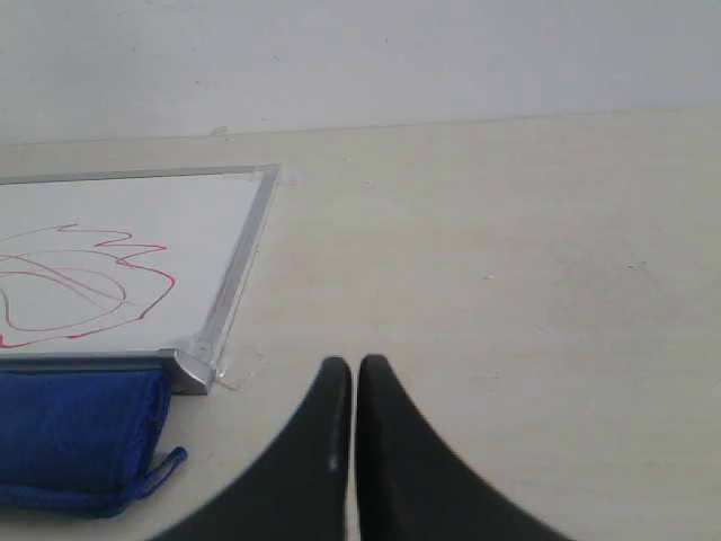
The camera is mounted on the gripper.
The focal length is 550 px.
(1) Quick one: depth of the spot at pixel 119,138? No need to be exact.
Solution: approximately 70 cm
(2) What's the range from the camera to the spot at pixel 508,424? No need to be exact.
Solution: approximately 32 cm
(3) Is the spot at pixel 409,90 in front of the spot at pixel 132,327, as seen from the camera? Reply YES or NO.
Solution: NO
(4) whats closer to the camera the spot at pixel 100,260 or the spot at pixel 461,384
Solution: the spot at pixel 461,384
(5) How far away from the viewer does the spot at pixel 437,186 sit? No need to be exact.
Solution: approximately 54 cm
